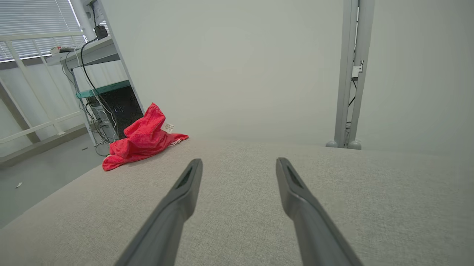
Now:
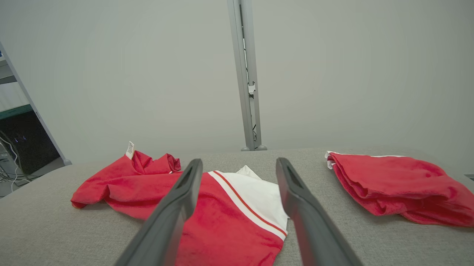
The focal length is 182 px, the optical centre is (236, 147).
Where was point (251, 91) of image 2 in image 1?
[355, 73]
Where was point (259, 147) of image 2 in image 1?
[350, 144]
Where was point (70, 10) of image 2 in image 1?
out of view
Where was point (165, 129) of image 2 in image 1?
[244, 112]
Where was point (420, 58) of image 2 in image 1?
out of view
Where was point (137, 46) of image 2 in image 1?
[228, 21]
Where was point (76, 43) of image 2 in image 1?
[172, 20]
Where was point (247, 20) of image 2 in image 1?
out of view
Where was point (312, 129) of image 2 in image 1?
[434, 130]
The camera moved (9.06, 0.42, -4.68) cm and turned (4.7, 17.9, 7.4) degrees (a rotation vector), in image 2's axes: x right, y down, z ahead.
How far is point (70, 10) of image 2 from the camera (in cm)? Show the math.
In image 1: out of view, so can't triangulate
Estimated depth ≈ 62.9 cm
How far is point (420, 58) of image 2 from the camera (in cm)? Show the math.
In image 1: out of view, so can't triangulate
Estimated depth ≈ 56.1 cm
